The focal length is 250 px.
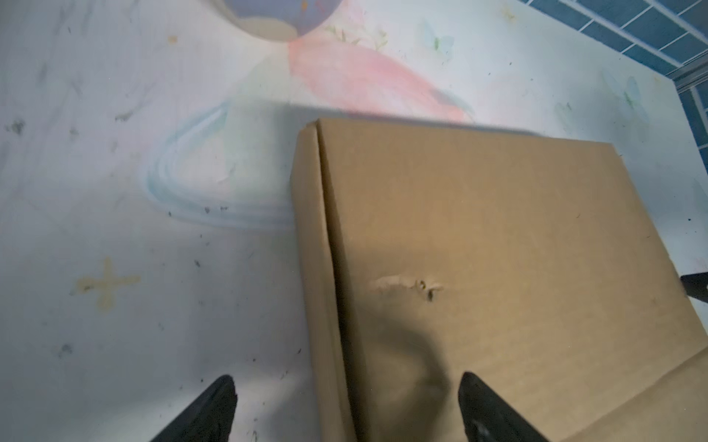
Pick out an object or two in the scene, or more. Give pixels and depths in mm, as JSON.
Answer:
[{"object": "paper box", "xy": [498, 237], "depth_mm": 140}]

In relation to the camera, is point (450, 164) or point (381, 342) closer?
point (381, 342)

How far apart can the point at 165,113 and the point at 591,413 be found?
0.933 feet

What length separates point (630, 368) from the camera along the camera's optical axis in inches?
5.93

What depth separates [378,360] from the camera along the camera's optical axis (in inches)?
3.84

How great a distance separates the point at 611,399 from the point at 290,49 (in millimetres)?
294

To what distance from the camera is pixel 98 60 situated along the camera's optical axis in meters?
0.143

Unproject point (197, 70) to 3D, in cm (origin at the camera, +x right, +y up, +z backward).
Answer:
(-9.5, 10.4, -16.1)

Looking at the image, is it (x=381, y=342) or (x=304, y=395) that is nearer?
(x=381, y=342)

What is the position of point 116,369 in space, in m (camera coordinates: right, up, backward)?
(-0.108, -0.057, -0.117)

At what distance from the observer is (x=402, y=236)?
11.8 centimetres

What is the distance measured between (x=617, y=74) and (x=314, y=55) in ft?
1.640

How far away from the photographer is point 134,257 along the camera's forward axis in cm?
12.9

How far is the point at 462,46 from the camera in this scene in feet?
0.872

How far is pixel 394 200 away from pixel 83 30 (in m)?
0.200

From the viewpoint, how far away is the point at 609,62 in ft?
1.265

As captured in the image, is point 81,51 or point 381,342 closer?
point 381,342

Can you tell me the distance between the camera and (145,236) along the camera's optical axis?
0.435ft
